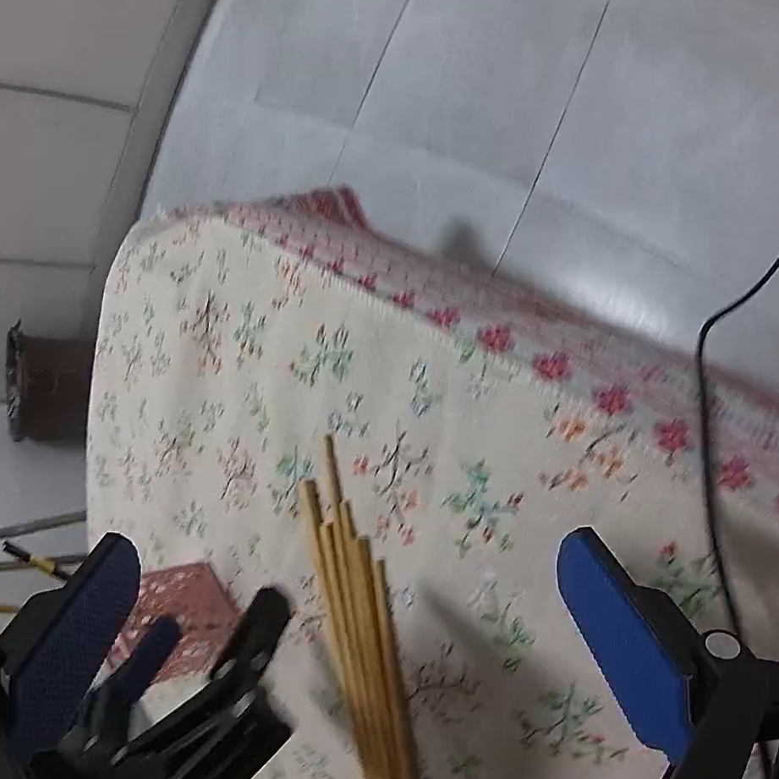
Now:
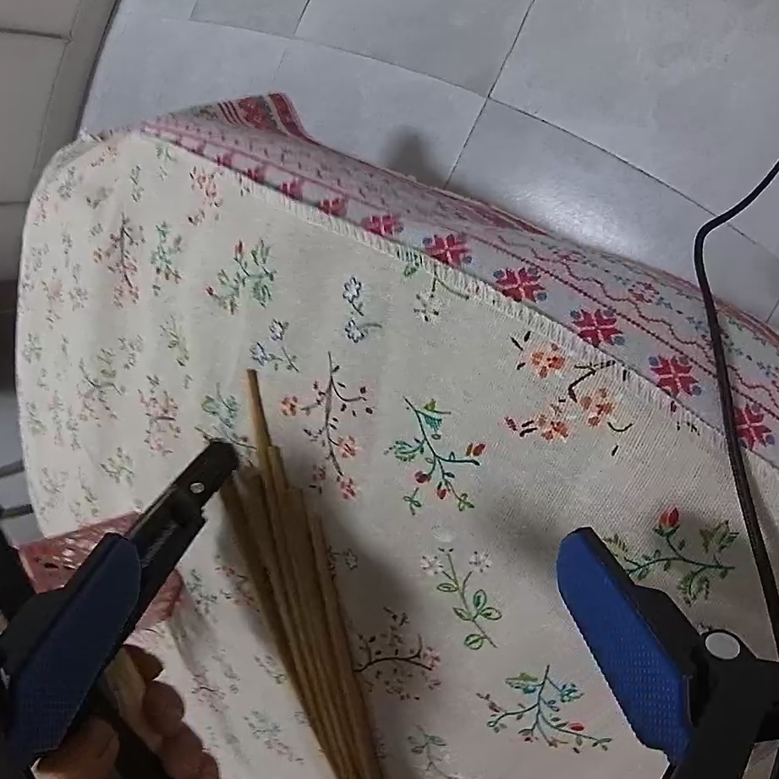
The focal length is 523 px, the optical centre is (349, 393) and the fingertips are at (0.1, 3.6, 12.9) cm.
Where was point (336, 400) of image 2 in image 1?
[401, 461]
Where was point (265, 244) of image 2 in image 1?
[344, 329]
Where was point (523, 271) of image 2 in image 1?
[555, 356]
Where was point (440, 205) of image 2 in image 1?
[490, 298]
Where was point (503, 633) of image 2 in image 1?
[536, 656]
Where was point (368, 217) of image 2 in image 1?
[431, 310]
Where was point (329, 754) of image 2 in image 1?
out of view
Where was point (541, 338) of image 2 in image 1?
[567, 410]
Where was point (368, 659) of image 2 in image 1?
[417, 687]
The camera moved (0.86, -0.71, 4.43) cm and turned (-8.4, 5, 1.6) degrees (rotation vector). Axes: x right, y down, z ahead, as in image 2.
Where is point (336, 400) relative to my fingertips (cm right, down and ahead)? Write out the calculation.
Same point in image 1: (401, 461)
Lens distortion: small
Without the rotation = (401, 461) rotated by (8.4, -5, -1.6) degrees = (356, 383)
Parallax in x = 356 - 336 = 20 px
Pixels from centre = 356 - 349 = 7 px
Depth = (focal length × move right - pixels from centre × move ahead) / parallax = (523 × 0.86 - 7 × 4.43) / 20 = (449.78 - 31.01) / 20 = 418.77 / 20 = 20.9 cm
Right of the camera = (x - centre x) × depth / focal length = (336 - 349) × 20.9 / 523 = -0.5 cm
Down from the camera = (y - centre y) × depth / focal length = (400 - 393) × 20.9 / 523 = 0.3 cm
Offset = (right, down, depth) - fingertips = (-0.5, 0.3, 20.9) - (0.1, 3.6, 12.9) = (-0.6, -3.3, 8.0) cm
Between the fingers? no
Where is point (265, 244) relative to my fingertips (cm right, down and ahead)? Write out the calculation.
Same point in image 1: (344, 329)
Lens distortion: too large to triangulate
Estimated depth ≈ 21.5 cm
Right of the camera ≈ -3.6 cm
Down from the camera ≈ -6.4 cm
Offset = (right, down, depth) - fingertips = (-3.6, -6.4, 21.5) - (0.1, 3.6, 12.9) = (-3.7, -10.0, 8.6) cm
Between the fingers? no
